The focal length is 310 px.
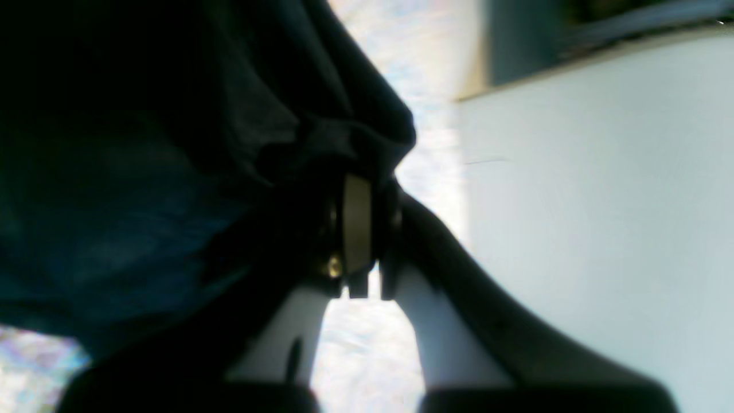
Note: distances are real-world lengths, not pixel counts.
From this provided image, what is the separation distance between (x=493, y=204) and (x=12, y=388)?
0.526 meters

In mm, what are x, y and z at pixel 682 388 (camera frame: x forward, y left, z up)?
(377, -388, -222)

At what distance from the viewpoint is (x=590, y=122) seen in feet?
1.283

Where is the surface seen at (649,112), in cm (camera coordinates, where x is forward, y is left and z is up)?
(35.0, -31.9, 10.7)

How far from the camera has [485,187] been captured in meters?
0.501

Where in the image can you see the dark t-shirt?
(173, 143)

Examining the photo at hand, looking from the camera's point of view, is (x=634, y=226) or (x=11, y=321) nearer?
(x=11, y=321)

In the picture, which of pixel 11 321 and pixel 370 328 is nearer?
pixel 11 321

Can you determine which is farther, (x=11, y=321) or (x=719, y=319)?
(x=719, y=319)

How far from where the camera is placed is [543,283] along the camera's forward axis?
1.532 feet

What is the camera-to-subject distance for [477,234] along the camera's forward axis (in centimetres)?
52.8

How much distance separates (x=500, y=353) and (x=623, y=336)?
1.650 feet

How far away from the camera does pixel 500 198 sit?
0.488 meters

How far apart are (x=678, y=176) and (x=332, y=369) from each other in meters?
0.429

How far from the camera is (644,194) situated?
0.367 m

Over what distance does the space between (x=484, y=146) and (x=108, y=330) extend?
480 mm

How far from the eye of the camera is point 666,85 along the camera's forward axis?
337 mm

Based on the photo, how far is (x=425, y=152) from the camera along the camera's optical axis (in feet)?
1.432
